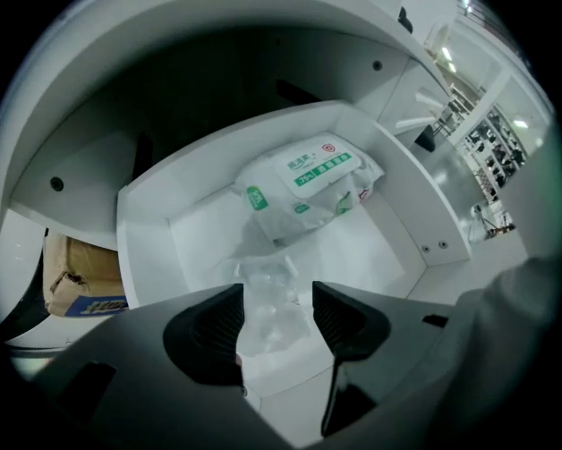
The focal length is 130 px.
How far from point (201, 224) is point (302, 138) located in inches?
7.41

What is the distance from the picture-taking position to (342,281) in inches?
5.81

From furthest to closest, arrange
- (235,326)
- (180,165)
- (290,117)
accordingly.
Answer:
(290,117)
(180,165)
(235,326)

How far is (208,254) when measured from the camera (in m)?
0.155

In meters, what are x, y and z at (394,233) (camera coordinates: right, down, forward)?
(0.169, 0.013, 0.167)

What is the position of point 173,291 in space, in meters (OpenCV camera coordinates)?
(-0.116, 0.072, 0.114)

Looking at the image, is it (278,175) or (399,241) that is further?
(399,241)

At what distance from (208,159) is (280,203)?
0.096 meters

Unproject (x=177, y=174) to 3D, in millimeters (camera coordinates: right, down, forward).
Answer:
(-113, -56, 121)

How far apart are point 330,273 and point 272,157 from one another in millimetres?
156

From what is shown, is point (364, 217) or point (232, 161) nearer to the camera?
point (232, 161)

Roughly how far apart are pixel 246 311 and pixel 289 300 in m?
0.047

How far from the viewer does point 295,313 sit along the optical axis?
133 mm

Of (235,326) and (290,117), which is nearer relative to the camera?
(235,326)

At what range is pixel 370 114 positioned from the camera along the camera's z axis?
0.148m

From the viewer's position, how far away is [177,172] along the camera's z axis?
0.391 ft

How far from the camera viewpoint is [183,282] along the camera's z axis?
0.455 feet

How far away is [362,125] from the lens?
5.98 inches

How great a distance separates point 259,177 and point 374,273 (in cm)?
18.7

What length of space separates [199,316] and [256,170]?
14.5 cm

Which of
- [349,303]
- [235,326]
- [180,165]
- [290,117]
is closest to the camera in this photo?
[349,303]

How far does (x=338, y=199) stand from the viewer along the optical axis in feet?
0.411

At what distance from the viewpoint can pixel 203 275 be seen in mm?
146
